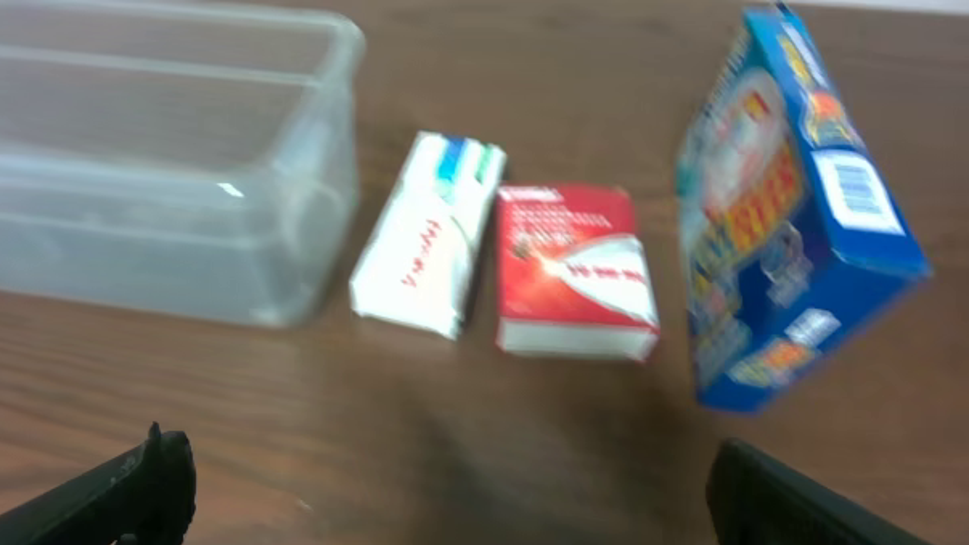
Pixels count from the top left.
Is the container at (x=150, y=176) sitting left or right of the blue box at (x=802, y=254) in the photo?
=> Left
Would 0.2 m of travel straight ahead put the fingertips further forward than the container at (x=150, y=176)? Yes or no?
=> Yes
